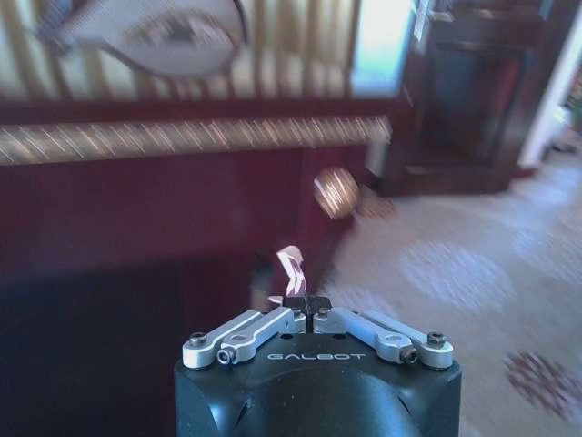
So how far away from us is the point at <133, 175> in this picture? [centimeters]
27.5 cm
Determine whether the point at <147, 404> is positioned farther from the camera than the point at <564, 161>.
No
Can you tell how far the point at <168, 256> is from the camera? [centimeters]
33.7 cm
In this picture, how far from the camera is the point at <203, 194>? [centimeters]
30.6 cm
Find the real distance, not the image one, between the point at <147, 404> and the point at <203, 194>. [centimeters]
72.1 cm
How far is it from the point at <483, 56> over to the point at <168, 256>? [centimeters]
195.5 cm
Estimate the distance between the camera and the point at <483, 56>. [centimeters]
173.4 cm
